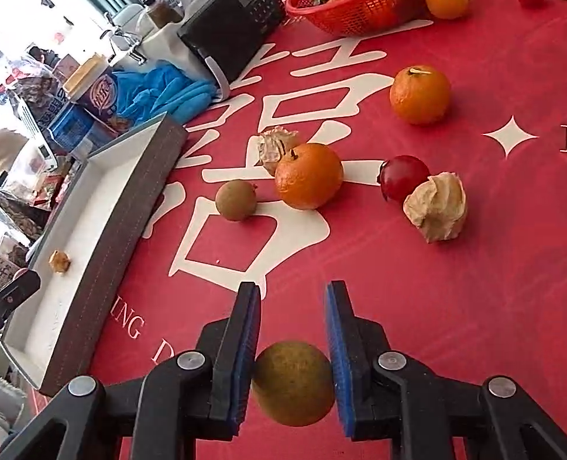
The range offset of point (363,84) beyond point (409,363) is 16.1 centimeters.
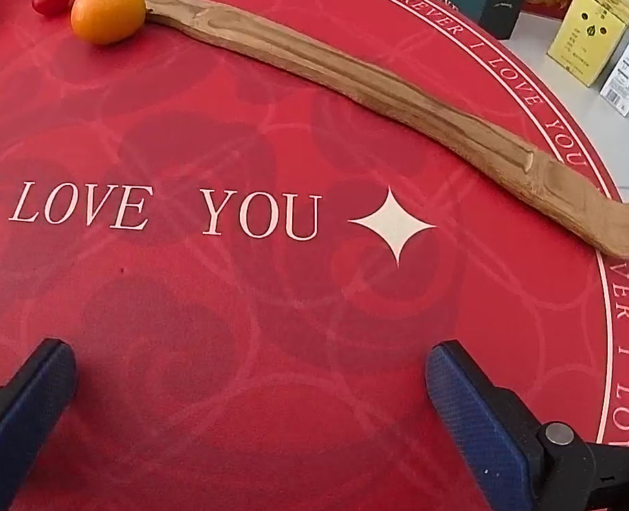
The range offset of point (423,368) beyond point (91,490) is 2.9 centimeters.
